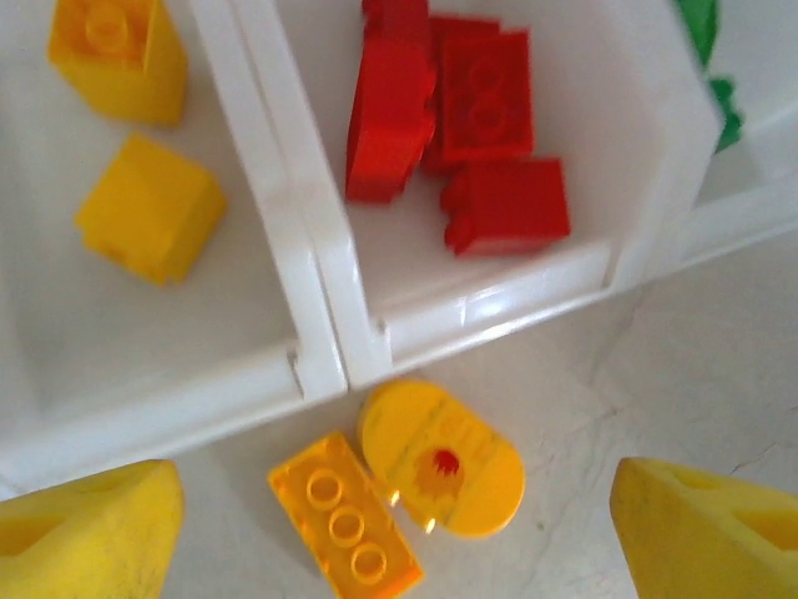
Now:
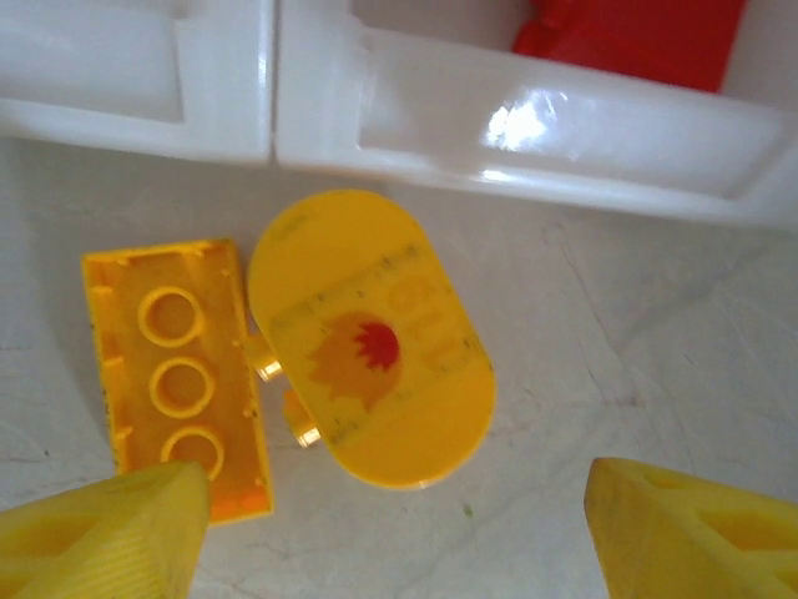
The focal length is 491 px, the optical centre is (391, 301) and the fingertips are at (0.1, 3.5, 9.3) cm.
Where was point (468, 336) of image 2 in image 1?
[491, 434]
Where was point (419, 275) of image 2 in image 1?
[451, 413]
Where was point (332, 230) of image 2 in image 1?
[397, 410]
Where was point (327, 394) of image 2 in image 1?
[431, 499]
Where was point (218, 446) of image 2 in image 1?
[380, 551]
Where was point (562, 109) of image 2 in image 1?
[495, 297]
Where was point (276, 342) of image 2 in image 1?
[392, 483]
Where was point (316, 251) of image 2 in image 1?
[394, 425]
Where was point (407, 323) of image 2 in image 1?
[456, 442]
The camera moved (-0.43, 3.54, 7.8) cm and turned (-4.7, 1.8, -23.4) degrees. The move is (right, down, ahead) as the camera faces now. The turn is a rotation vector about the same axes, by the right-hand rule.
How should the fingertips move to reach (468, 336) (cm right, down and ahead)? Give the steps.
Match in image 1: (491, 434)
Lens distortion: small
Without the rotation = (491, 434) rotated by (4.7, -1.8, 23.4) degrees = (422, 417)
Parallax in y = 417 - 336 = 81 px
Pixels from centre = 417 - 301 = 116 px
Depth = (focal length * move down - pixels from centre * move ahead) / parallax = (491 * 3.54 - 116 * 7.8) / 81 = (1738.14 - 904.8) / 81 = 833.34 / 81 = 10.3 cm
Right of the camera = (x - centre x) * depth / focal length = (468 - 391) * 10.3 / 491 = 1.6 cm
Down from the camera = (y - centre y) * depth / focal length = (336 - 301) * 10.3 / 491 = 0.7 cm
Offset = (right, down, depth) - fingertips = (1.6, 0.7, 10.3) - (0.1, 3.5, 9.3) = (1.5, -2.8, 1.0) cm
Is that point where the fingertips would close? no
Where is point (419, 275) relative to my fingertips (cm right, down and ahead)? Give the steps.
Match in image 1: (451, 413)
Lens distortion: small
Without the rotation = (451, 413) rotated by (4.7, -1.8, 23.4) degrees = (395, 383)
Parallax in y = 383 - 275 = 108 px
Pixels from centre = 383 - 301 = 82 px
Depth = (focal length * move down - pixels from centre * move ahead) / parallax = (491 * 3.54 - 82 * 7.8) / 108 = (1738.14 - 639.6) / 108 = 1098.54 / 108 = 10.2 cm
Right of the camera = (x - centre x) * depth / focal length = (419 - 391) * 10.2 / 491 = 0.6 cm
Down from the camera = (y - centre y) * depth / focal length = (275 - 301) * 10.2 / 491 = -0.5 cm
Offset = (right, down, depth) - fingertips = (0.6, -0.5, 10.2) - (0.1, 3.5, 9.3) = (0.5, -4.0, 0.9) cm
Is that point where the fingertips would close? no
